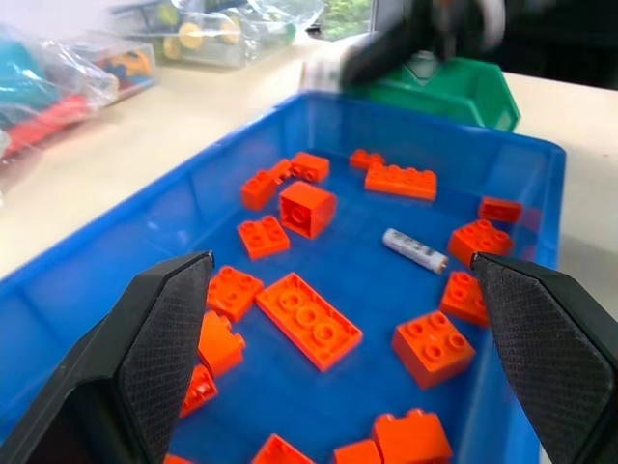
As for the spot at pixel <565, 157> and the spot at pixel <14, 299>, the farther away is the spot at pixel <565, 157>.
Measured from the camera, the closer of the spot at pixel <262, 397> and the spot at pixel <507, 204> is the spot at pixel <262, 397>.
Of the spot at pixel <407, 34> and the spot at pixel <540, 416>, the one in front from the camera's view is the spot at pixel <540, 416>.
The distance between the lens and the spot at pixel <357, 393> is 19.4 cm.
